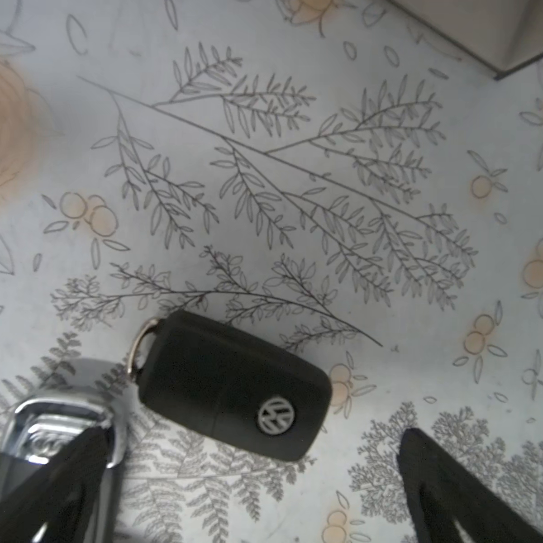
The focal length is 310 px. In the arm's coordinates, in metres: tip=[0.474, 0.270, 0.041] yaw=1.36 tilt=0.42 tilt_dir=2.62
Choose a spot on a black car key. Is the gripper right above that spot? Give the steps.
Black car key: at (215, 378)
Spot straight below the gripper: (250, 432)
Gap right in the image ≈ -0.011 m
Gap up in the image ≈ 0.018 m
Image right, in the arm's axes = (cos(yaw), sin(yaw)) = (cos(1.36), sin(1.36)) = (0.209, 0.978)
Image up, in the arm's axes = (-sin(yaw), cos(yaw)) = (-0.978, 0.209)
Move = gap right · image right + gap up · image up = -0.011 · (0.209, 0.978) + 0.018 · (-0.978, 0.209) = (-0.020, -0.007) m
New position = tip + move = (0.474, 0.270) + (-0.020, -0.007) = (0.454, 0.263) m
Distance to move = √((-0.020)² + (-0.007)²) = 0.021 m
Lined up (within 0.02 m)? 0.021 ≥ 0.02, so no
